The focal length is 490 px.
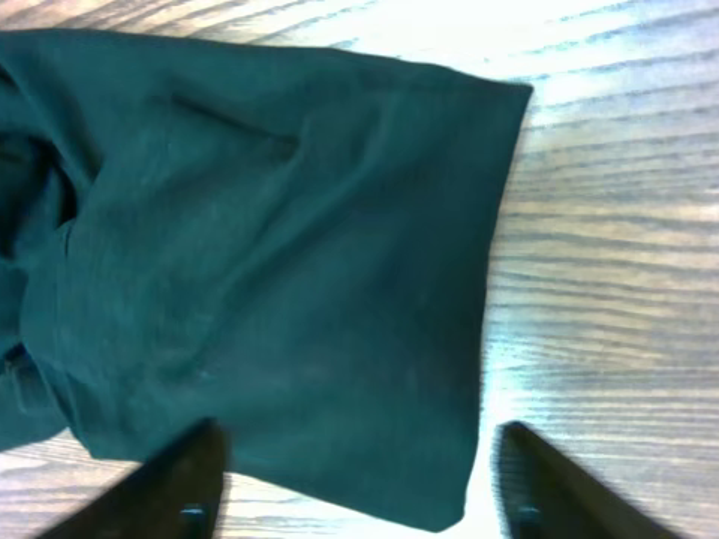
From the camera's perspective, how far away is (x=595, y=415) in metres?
0.212

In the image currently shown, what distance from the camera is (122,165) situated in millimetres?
213

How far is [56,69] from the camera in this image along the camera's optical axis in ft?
0.701

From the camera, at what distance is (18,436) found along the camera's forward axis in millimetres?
292

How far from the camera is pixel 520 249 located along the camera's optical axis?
0.198 meters

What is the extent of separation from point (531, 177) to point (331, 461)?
6.49 inches

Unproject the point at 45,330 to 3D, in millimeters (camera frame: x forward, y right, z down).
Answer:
(230, -149, 29)

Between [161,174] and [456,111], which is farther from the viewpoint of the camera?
[161,174]

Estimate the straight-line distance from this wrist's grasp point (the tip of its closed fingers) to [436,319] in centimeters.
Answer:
11.9

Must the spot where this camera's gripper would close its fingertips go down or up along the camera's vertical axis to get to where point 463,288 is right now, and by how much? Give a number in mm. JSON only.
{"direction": "up", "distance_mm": 27}

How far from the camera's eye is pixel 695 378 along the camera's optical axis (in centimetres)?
19.5

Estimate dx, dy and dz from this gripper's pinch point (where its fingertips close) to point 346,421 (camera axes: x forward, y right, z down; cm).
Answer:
(13.5, -0.6, 3.7)

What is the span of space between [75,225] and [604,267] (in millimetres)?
230

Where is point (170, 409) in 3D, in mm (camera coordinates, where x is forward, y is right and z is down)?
(249, -97, 72)

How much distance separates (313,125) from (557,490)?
0.162 meters

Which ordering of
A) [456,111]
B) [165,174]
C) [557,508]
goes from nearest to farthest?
[557,508]
[456,111]
[165,174]

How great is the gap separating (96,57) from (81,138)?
0.037m

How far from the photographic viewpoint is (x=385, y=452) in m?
0.235

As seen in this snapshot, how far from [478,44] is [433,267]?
87 mm

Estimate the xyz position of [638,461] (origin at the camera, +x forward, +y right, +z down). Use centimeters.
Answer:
(21.3, 12.3, 8.5)

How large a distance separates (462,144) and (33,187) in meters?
0.195

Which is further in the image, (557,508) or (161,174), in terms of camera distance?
(161,174)

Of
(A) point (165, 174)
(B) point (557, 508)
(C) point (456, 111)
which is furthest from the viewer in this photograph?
(A) point (165, 174)

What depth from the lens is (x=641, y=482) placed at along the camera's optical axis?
216 millimetres

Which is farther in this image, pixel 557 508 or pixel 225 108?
pixel 225 108

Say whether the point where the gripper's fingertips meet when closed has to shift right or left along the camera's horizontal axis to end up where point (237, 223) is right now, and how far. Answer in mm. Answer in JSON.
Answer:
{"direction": "left", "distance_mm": 51}

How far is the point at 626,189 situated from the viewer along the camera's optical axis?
18.1 centimetres
